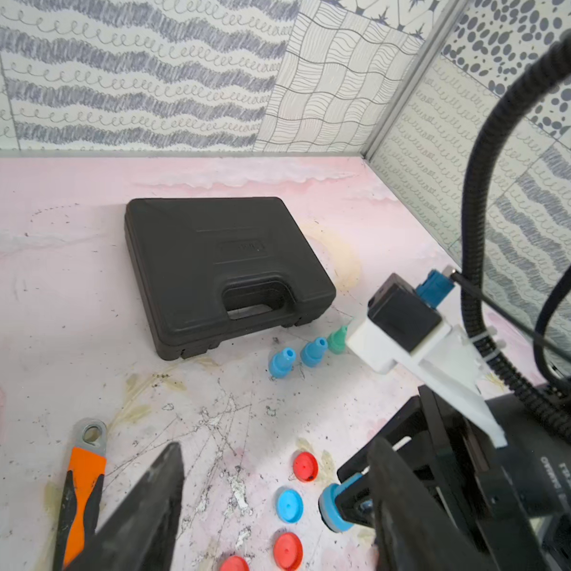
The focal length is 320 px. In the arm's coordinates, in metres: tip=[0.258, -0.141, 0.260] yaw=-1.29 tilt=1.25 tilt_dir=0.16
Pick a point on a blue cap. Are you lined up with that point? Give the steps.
Blue cap: at (290, 500)
Spot straight below the gripper: (177, 550)
Gap right in the picture ≈ 0.102 m
Gap up in the picture ≈ 0.039 m
Picture right, in the arm's axes = (cos(yaw), sin(yaw)) = (cos(-1.29), sin(-1.29)) = (0.277, -0.961)
Picture up, in the arm's axes = (-sin(yaw), cos(yaw)) = (0.961, 0.277)
Move = gap right × picture right + gap up × picture up = 0.102 × (0.277, -0.961) + 0.039 × (0.961, 0.277) = (0.066, -0.087) m
Target = tip + move = (0.258, -0.141) + (0.066, -0.087) = (0.324, -0.228) m
Distance to move = √(0.066² + (-0.087)²) = 0.109 m
Lined up (within 0.02 m)? 0.109 ≥ 0.02, so no
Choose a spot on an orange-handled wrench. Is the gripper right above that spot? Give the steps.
Orange-handled wrench: at (81, 496)
Spot straight below the gripper: (177, 550)
Gap right in the picture ≈ -0.082 m
Gap up in the picture ≈ 0.028 m
Picture right, in the arm's axes = (cos(yaw), sin(yaw)) = (cos(-1.29), sin(-1.29)) = (0.277, -0.961)
Picture up, in the arm's axes = (-sin(yaw), cos(yaw)) = (0.961, 0.277)
Move = gap right × picture right + gap up × picture up = -0.082 × (0.277, -0.961) + 0.028 × (0.961, 0.277) = (0.004, 0.087) m
Target = tip + move = (0.258, -0.141) + (0.004, 0.087) = (0.262, -0.054) m
Distance to move = √(0.004² + 0.087²) = 0.087 m
Lined up (within 0.02 m)? 0.087 ≥ 0.02, so no
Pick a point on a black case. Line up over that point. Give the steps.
Black case: at (221, 254)
Spot straight below the gripper: (177, 550)
Gap right in the picture ≈ -0.010 m (as if seen from straight overhead; perspective puts the point's pixel right of the landing spot)
Gap up in the picture ≈ 0.256 m
Picture right, in the arm's axes = (cos(yaw), sin(yaw)) = (cos(-1.29), sin(-1.29)) = (0.277, -0.961)
Picture up, in the arm's axes = (-sin(yaw), cos(yaw)) = (0.961, 0.277)
Move = gap right × picture right + gap up × picture up = -0.010 × (0.277, -0.961) + 0.256 × (0.961, 0.277) = (0.243, 0.081) m
Target = tip + move = (0.258, -0.141) + (0.243, 0.081) = (0.501, -0.060) m
Distance to move = √(0.243² + 0.081²) = 0.256 m
Lined up to begin with (within 0.02 m)? 0.256 ≥ 0.02, so no
